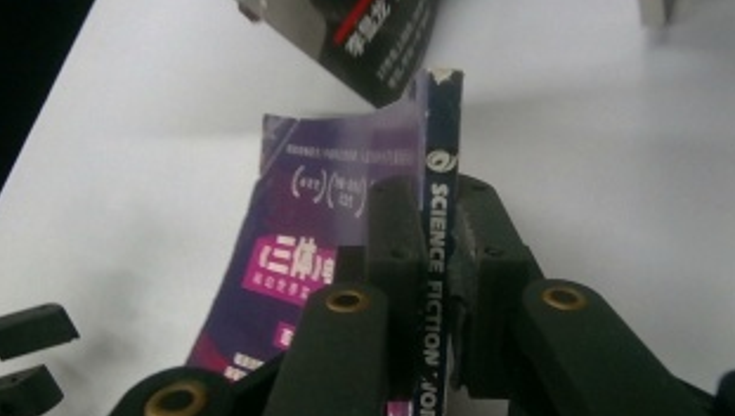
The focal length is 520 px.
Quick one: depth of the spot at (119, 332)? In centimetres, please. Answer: 31.8 cm
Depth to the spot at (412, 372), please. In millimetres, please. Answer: 81 mm
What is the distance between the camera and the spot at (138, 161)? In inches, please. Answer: 14.9 in
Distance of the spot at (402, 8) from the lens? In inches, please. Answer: 8.5 in
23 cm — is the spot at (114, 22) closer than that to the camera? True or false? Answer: False
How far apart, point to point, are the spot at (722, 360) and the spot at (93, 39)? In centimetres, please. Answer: 58.4 cm
